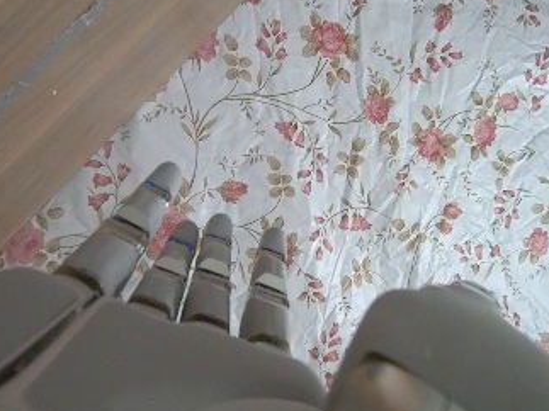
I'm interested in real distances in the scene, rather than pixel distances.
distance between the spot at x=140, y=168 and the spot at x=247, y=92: 19.7 cm.
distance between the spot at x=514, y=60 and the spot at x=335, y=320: 52.4 cm.
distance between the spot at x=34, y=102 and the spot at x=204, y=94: 29.9 cm.
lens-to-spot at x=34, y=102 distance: 30.6 cm.
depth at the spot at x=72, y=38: 28.8 cm.
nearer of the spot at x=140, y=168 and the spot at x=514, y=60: The spot at x=140, y=168.
